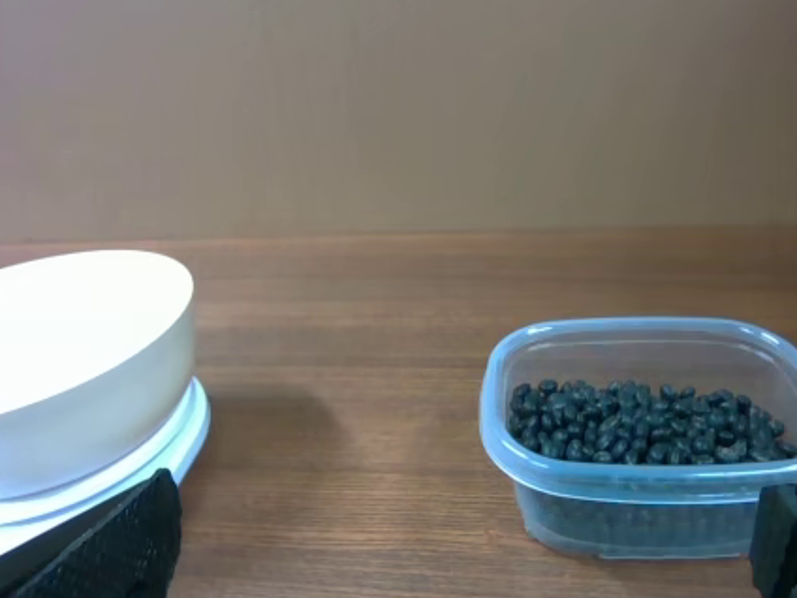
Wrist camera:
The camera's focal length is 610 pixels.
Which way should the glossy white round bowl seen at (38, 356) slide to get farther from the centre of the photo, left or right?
left

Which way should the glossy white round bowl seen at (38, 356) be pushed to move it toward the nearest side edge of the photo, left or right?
left

